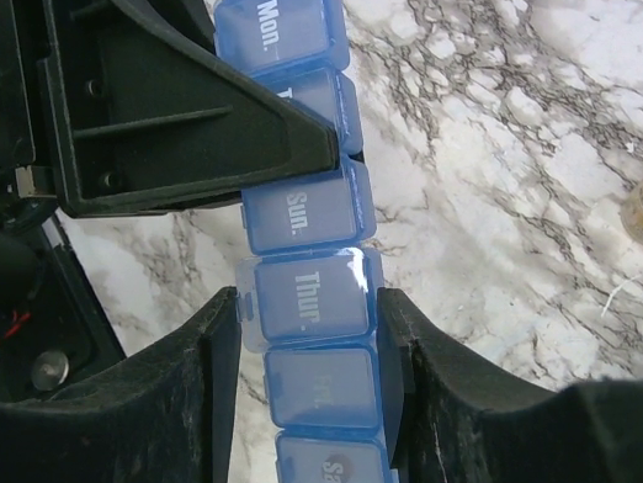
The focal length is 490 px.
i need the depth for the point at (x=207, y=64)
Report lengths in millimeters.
roughly 144 millimeters
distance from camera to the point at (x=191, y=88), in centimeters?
roughly 15.0 centimeters
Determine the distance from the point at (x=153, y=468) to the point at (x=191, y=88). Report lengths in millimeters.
roughly 115 millimeters
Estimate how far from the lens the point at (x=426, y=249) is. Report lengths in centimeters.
roughly 35.5 centimeters
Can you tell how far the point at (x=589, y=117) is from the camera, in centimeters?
roughly 36.8 centimeters
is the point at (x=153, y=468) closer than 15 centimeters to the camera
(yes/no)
yes
